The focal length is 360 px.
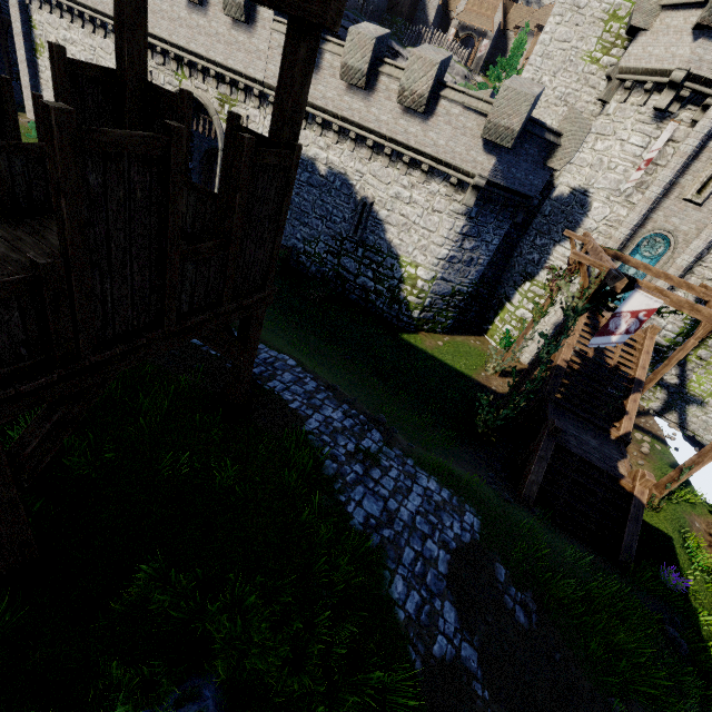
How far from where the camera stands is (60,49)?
465cm

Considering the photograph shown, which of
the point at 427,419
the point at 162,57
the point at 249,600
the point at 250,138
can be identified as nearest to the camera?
the point at 250,138

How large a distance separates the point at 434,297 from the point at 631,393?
32.1 feet

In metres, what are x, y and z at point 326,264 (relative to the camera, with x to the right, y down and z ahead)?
(-1.75, -5.45, 21.12)

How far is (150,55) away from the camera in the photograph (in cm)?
2062

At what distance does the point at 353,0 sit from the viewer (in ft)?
149

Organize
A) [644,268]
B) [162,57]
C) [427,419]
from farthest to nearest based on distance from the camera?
[162,57], [644,268], [427,419]

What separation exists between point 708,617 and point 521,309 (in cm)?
1521

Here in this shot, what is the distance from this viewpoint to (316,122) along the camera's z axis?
1789 centimetres

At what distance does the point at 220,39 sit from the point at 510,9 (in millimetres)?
53328

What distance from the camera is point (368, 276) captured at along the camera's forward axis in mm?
20219

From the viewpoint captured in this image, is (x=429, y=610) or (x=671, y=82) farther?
(x=671, y=82)

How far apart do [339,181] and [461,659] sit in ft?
63.7

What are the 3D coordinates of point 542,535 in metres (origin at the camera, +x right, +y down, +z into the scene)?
(4.71, 4.54, 8.99)

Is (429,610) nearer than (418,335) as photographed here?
Yes

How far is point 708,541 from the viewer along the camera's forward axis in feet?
43.0

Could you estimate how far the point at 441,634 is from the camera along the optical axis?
578 centimetres

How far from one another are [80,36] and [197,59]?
1036cm

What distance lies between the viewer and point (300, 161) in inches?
762

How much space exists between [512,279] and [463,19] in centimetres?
4969

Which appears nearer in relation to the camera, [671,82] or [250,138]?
[250,138]

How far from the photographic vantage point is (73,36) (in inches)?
894

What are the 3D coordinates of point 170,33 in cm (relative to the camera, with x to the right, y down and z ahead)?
(-998, -1736, 1919)
